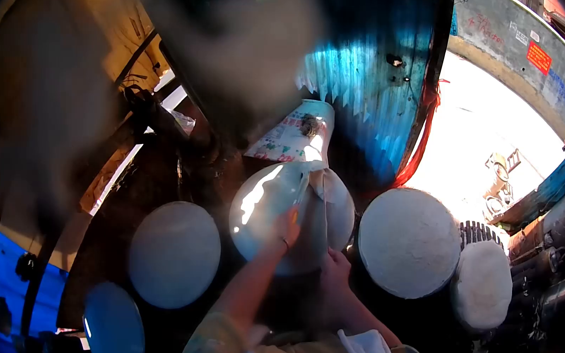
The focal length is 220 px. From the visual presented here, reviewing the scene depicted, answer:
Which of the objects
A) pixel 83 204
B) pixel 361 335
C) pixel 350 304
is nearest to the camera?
pixel 361 335

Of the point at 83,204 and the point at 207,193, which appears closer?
the point at 83,204

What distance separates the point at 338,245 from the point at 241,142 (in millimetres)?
616

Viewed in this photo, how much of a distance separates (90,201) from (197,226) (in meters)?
0.49

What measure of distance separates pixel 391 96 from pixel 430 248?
27.48 inches

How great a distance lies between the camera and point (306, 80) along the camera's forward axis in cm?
106.2

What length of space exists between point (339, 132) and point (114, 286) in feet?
4.37

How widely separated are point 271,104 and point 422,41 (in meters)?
0.75

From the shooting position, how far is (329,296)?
42.2cm

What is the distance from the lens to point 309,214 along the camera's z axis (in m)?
0.60

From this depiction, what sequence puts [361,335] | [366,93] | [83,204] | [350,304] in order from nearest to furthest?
[361,335] → [350,304] → [83,204] → [366,93]

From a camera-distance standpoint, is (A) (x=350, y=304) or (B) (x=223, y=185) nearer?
(A) (x=350, y=304)

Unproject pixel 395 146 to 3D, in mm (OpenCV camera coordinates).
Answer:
(636, -171, 1106)

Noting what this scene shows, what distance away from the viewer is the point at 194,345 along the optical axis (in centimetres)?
20.9

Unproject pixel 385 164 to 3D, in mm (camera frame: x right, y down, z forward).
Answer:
(643, -74, 1258)

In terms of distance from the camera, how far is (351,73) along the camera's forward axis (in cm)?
90.4

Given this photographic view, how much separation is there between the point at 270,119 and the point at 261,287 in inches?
31.96

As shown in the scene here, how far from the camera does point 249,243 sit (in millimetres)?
600

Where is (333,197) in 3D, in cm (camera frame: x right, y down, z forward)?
(14.9, 6.2, 62.8)

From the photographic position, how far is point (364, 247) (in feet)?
1.85

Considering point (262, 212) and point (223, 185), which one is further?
point (223, 185)

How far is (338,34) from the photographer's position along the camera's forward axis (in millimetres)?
780

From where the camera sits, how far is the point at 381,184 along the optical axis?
138.6cm
